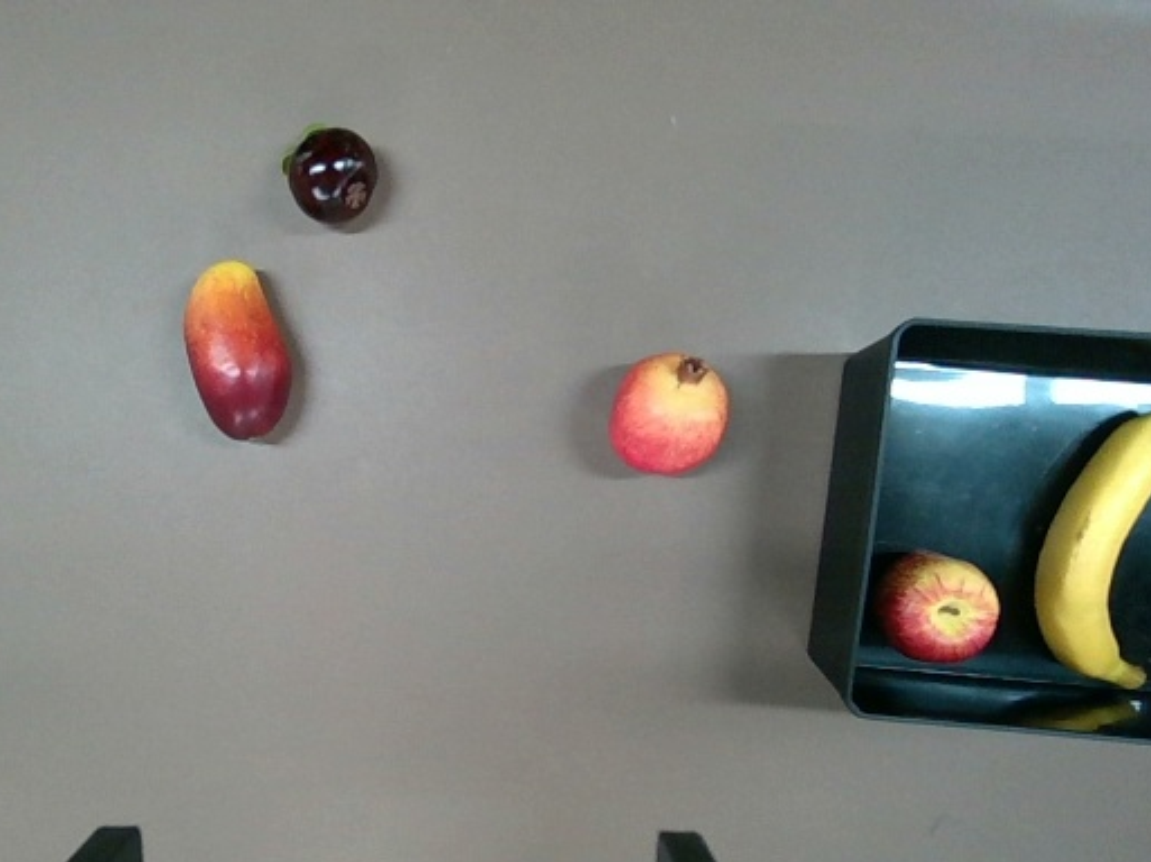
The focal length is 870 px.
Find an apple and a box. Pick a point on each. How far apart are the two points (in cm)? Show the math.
Apple: at (941, 607), depth ≈ 55.5 cm
Box: at (844, 517), depth ≈ 57.1 cm
Offset across the image ≈ 8.1 cm
Depth offset = 57.1 - 55.5 = 1.6 cm
Total distance = √(offset across the image² + depth offset²) = √(8.1² + 1.6²) = 8.3 cm
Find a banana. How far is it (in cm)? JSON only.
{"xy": [1093, 553], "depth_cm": 56.8}
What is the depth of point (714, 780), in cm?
64.8
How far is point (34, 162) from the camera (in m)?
0.63
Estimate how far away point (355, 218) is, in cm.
61.7
